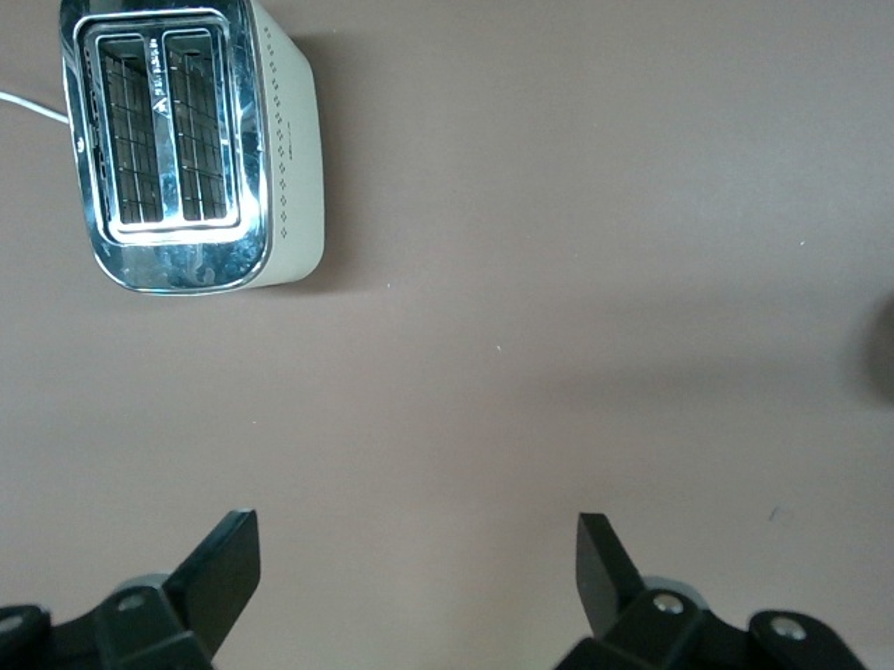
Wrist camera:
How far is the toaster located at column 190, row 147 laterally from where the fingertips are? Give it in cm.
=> left by 20cm
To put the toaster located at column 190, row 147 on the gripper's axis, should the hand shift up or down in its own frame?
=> up
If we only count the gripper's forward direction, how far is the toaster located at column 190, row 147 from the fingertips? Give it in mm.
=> 295mm
